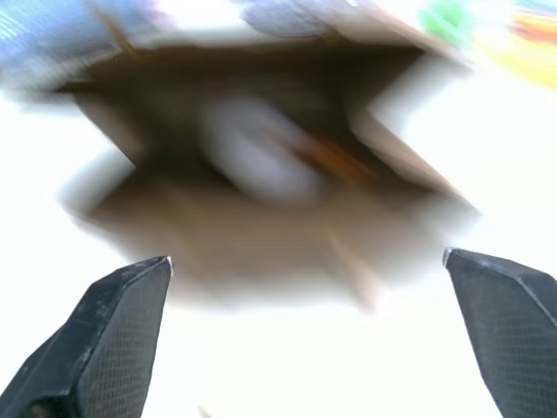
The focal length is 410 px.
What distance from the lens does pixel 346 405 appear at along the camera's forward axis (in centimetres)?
18.6

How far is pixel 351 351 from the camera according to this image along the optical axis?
208 mm

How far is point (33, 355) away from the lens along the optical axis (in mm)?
61

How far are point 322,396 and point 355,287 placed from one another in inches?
2.56

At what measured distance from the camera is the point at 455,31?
0.483 meters

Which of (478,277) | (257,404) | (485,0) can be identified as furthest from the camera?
(485,0)

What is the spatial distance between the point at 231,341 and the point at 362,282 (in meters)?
0.080

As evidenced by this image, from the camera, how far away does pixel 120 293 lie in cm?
7.2

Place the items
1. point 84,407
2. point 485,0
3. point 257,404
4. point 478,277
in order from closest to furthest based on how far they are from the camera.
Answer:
point 84,407 < point 478,277 < point 257,404 < point 485,0

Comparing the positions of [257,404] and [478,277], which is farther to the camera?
[257,404]

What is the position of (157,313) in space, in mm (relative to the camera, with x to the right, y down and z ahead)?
(-28, 24, 93)

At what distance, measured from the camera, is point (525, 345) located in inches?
2.82

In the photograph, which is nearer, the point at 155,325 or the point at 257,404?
the point at 155,325

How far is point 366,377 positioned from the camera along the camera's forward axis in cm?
19.6

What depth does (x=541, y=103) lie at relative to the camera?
0.418m

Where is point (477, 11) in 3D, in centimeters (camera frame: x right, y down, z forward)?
(23.3, -23.1, 48.5)

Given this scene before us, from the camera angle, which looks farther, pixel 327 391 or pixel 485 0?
pixel 485 0

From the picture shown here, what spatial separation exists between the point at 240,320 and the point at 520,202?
0.735ft

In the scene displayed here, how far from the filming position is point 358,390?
0.627 ft

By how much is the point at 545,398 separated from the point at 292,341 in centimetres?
15.7

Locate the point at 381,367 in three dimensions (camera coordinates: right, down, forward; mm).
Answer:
(51, 79, 199)
